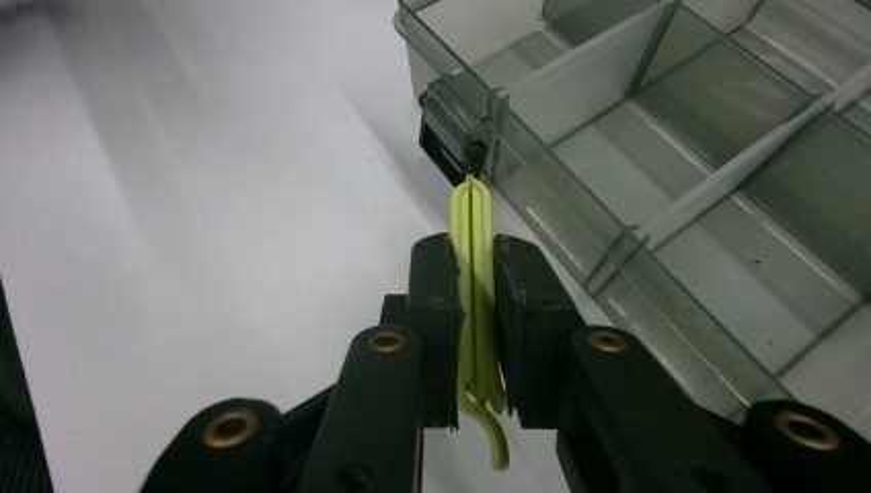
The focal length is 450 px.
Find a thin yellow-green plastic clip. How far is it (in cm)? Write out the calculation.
Location: (469, 212)
Edge pixels: (470, 175), (483, 427)
Span in pixels = sqrt((483 - 470)**2 + (427 - 175)**2) = 252 px
True span ~ 5.0 cm
Depth = focal length * true span / span in pixels = 450 * 5.0 / 252 = 8.9 cm
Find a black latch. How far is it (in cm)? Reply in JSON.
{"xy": [448, 144], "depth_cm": 12.9}
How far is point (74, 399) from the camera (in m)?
0.128
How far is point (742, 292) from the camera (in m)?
0.130
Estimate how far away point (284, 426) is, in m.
0.060
